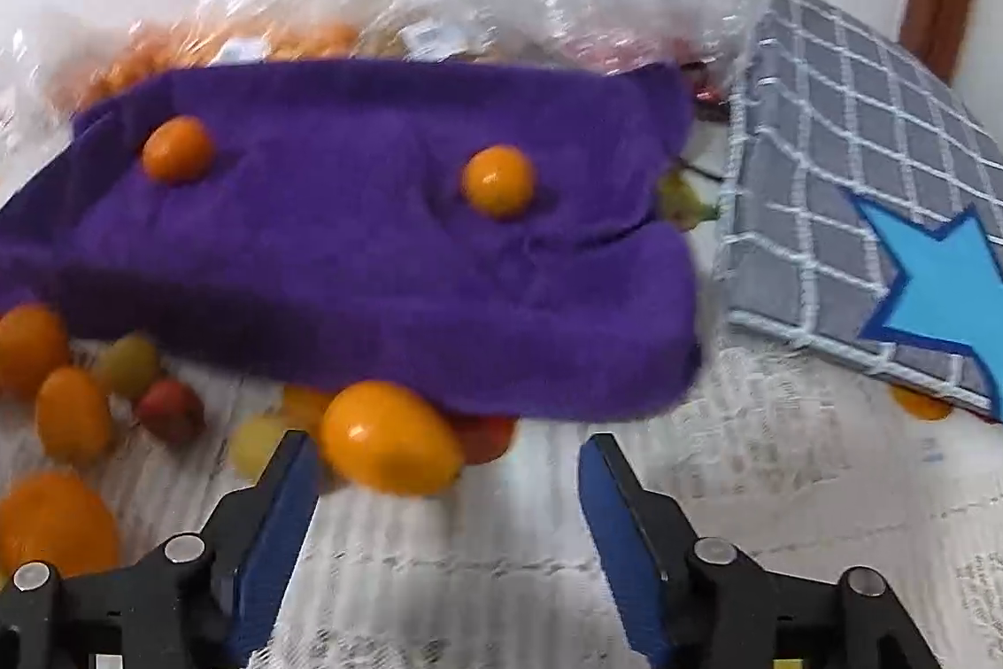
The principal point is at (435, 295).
pos of the blue star relative to cam, x forward, y right, z down, in centimetres

(21.4, 24.8, -4.2)

